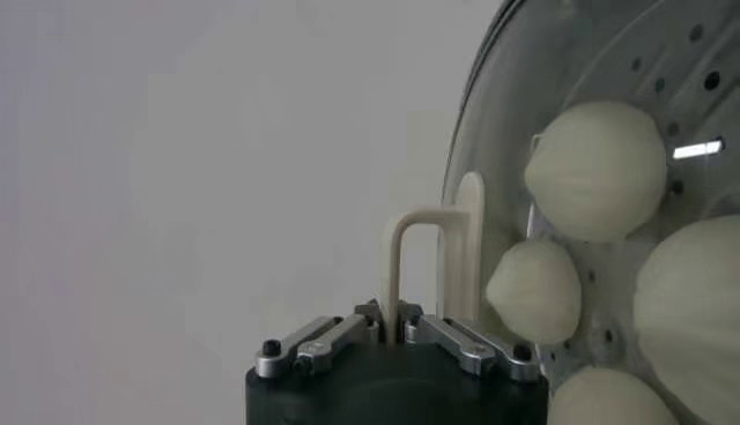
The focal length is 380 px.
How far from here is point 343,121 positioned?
528 mm

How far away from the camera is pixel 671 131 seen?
189 millimetres

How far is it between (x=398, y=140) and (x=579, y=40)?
1.085ft

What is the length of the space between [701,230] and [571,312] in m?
0.112

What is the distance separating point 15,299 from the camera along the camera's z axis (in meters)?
0.481

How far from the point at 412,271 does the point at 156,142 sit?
1.263 ft

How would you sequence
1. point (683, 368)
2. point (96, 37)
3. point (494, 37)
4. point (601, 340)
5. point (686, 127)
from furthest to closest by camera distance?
point (96, 37) → point (601, 340) → point (494, 37) → point (686, 127) → point (683, 368)

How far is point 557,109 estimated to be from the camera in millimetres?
242

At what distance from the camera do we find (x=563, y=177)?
0.199m

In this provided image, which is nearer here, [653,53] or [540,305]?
[653,53]

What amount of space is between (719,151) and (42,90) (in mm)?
657

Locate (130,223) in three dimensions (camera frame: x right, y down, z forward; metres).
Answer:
(-0.318, 0.012, 0.496)

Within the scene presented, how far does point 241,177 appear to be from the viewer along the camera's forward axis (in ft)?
1.718

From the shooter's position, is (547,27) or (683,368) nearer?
(683,368)

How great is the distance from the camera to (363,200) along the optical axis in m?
0.533

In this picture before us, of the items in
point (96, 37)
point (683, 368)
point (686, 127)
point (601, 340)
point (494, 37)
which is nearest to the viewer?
point (683, 368)

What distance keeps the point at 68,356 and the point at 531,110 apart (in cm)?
60.9

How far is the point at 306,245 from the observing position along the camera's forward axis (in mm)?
528

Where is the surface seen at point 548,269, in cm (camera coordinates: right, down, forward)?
(11.2, 3.5, 24.1)

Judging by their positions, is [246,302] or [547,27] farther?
[246,302]

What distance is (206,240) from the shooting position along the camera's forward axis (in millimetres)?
518

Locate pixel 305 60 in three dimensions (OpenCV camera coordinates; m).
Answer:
(-0.091, -0.210, 0.520)

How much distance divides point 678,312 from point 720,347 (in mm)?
14
